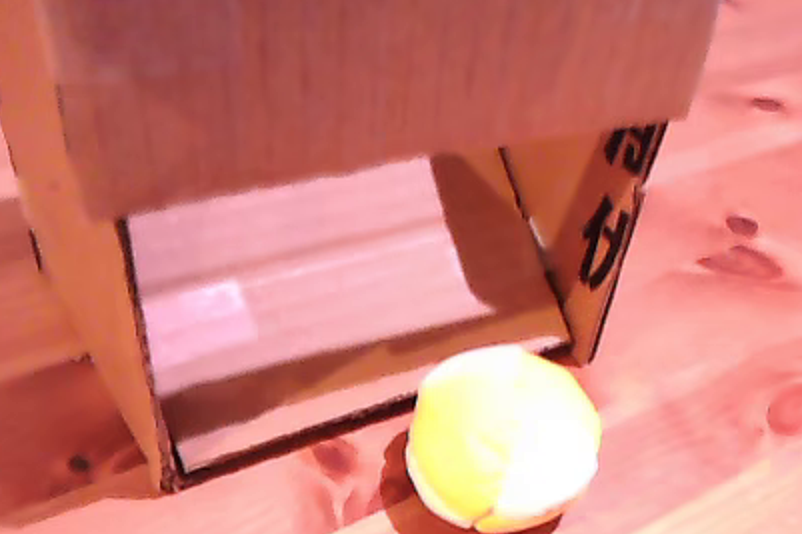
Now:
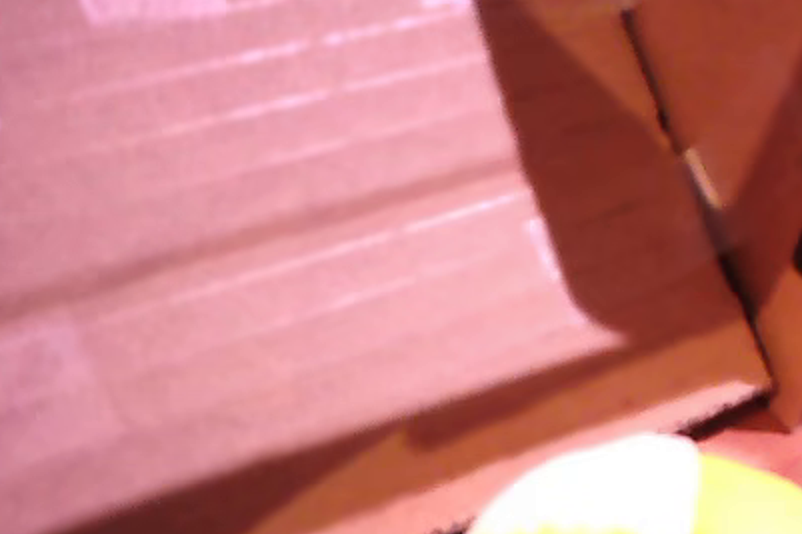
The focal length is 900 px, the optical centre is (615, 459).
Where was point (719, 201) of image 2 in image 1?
[544, 245]
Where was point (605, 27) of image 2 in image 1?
[490, 155]
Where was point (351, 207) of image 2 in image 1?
[363, 237]
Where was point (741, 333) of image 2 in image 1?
[555, 311]
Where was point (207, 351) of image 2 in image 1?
[296, 300]
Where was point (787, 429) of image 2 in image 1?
[579, 364]
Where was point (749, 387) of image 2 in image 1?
[558, 339]
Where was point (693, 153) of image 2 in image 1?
[532, 220]
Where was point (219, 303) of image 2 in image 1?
[302, 278]
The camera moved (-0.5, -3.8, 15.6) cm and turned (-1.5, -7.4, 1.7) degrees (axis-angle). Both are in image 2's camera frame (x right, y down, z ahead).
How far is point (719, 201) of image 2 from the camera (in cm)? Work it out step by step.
Match in image 1: (544, 245)
Lens distortion: small
Corrected for the turn = (544, 245) rotated by (1.5, 7.4, -1.7) degrees = (654, 221)
Shift in x = 654 − 719 = -65 px
Pixels from centre = 654 − 615 = 39 px
Depth = (focal length × move right − pixels from centre × move ahead) ÷ shift = (900 × (-0.5) − 39 × 15.6) ÷ (-65) = (-450 − 608.4) ÷ (-65) = -1058.4 ÷ (-65) = 16.3 cm
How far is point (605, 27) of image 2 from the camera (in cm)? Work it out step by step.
Match in image 1: (490, 155)
Lens distortion: small
Corrected for the turn = (490, 155) rotated by (1.5, 7.4, -1.7) degrees = (597, 134)
Shift in y = 134 − 27 = 107 px
Pixels from centre = 134 − 459 = -325 px
Depth = (focal length × move down − pixels from centre × move ahead) ÷ shift = (900 × (-3.8) − (-325) × 15.6) ÷ 107 = (-3420 − (-5070)) ÷ 107 = 1650 ÷ 107 = 15.4 cm
